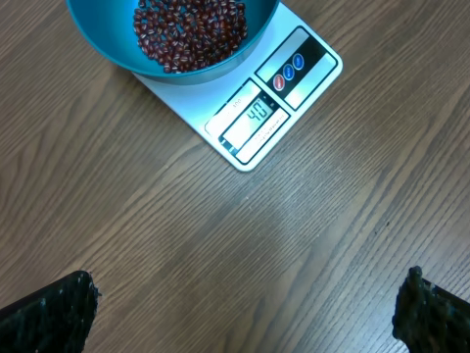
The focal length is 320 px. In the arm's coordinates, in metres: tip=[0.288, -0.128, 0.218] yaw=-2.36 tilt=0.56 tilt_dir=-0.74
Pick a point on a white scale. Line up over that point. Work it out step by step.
White scale: pixel (242, 109)
Spot straight below the gripper: (255, 235)
Offset right in the image ≈ -0.015 m
Offset up in the image ≈ 0.122 m
Image right, in the arm's axes = (cos(yaw), sin(yaw)) = (cos(-2.36), sin(-2.36)) = (-0.710, -0.704)
Image up, in the arm's axes = (-sin(yaw), cos(yaw)) = (0.704, -0.710)
Move = offset right × image right + offset up × image up = -0.015 × (-0.710, -0.704) + 0.122 × (0.704, -0.710) = (0.097, -0.076) m
Target = tip + move = (0.288, -0.128) + (0.097, -0.076) = (0.385, -0.204) m
Length of the move = √(0.097² + (-0.076)²) = 0.123 m
Lined up before moving (within 0.02 m)? 0.123 ≥ 0.02, so no
